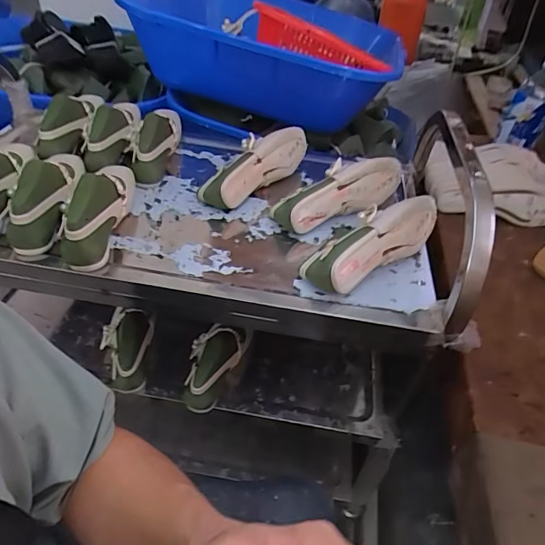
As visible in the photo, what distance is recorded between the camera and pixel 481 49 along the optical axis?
1685 mm

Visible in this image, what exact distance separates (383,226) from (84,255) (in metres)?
0.39

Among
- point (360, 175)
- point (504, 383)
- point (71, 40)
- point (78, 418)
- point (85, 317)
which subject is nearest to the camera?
point (78, 418)

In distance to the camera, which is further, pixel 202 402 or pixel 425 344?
pixel 202 402

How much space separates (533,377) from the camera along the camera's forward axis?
53.8 centimetres

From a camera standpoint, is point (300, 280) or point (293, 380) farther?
point (293, 380)

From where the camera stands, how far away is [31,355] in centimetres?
30.1

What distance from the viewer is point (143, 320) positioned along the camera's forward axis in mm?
810

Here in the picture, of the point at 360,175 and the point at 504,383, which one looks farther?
the point at 360,175

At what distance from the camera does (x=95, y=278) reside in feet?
1.88

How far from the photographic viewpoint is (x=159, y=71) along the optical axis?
1.01m

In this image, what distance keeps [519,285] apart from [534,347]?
4.89 inches

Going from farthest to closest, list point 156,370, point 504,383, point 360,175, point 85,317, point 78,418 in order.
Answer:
point 85,317 → point 156,370 → point 360,175 → point 504,383 → point 78,418

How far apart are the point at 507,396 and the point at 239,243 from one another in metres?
0.42

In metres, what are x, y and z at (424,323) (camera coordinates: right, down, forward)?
(0.192, 0.065, 0.540)

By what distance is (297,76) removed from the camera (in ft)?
2.78

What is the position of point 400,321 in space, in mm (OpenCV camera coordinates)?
(163, 62, 547)

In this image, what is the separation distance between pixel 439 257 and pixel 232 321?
0.39 m

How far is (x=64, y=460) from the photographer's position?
12.13 inches

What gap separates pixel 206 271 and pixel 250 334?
24.1 centimetres

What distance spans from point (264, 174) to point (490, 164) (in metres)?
0.45

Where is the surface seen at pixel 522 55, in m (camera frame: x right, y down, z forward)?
(0.855, -0.743, 1.464)

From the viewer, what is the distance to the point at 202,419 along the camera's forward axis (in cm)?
95.1
